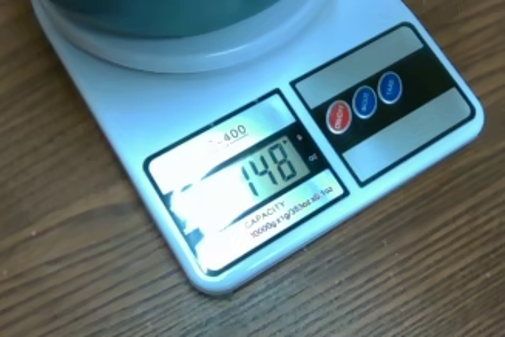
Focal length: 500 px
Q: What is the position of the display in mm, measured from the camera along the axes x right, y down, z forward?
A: (-1, -11, 208)
